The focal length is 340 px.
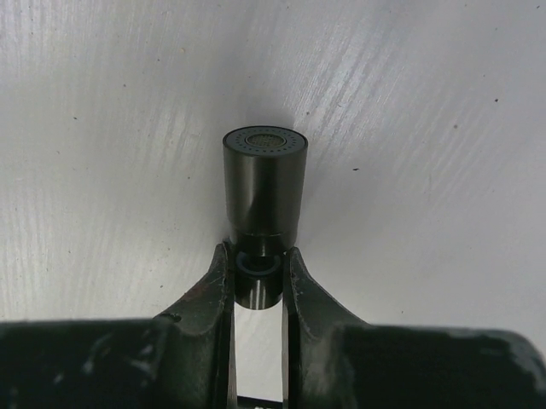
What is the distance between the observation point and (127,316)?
0.168 m

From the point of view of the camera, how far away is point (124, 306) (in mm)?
164

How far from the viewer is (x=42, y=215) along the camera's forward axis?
134 millimetres

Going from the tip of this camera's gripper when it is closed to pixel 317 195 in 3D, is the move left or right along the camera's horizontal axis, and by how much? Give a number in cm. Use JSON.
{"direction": "right", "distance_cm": 2.2}

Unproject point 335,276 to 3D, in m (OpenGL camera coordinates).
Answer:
(0.030, -0.034, -0.162)

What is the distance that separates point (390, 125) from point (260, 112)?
0.048 metres

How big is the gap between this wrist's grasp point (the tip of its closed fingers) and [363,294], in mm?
59

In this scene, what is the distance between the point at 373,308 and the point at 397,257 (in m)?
0.035

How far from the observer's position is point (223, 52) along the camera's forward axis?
0.107 metres

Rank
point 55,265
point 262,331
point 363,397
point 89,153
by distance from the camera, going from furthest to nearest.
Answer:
1. point 55,265
2. point 89,153
3. point 262,331
4. point 363,397

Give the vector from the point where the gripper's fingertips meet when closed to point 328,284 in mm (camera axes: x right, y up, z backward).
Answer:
(31, -18, -16)

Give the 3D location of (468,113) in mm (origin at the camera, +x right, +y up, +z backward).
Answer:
(73, 35, -123)

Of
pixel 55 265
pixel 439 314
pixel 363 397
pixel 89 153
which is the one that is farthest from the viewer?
pixel 439 314

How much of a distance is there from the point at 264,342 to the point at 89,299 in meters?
0.102

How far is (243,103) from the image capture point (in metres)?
0.116

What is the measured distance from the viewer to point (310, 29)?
10.5cm

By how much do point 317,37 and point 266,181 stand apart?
49 millimetres

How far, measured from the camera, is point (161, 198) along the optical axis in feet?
0.438

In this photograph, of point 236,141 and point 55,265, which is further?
point 55,265

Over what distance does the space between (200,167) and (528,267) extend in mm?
169

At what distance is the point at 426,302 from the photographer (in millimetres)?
177

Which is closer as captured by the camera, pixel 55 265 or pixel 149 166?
pixel 149 166

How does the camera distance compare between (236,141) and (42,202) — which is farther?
(42,202)

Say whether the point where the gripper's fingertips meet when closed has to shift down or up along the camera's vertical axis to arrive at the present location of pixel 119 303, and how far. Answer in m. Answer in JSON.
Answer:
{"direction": "down", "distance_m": 0.027}

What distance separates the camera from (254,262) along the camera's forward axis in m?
0.123

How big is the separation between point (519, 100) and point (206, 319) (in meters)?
0.133

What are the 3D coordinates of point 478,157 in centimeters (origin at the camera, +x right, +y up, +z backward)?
(8.2, 2.0, -13.3)
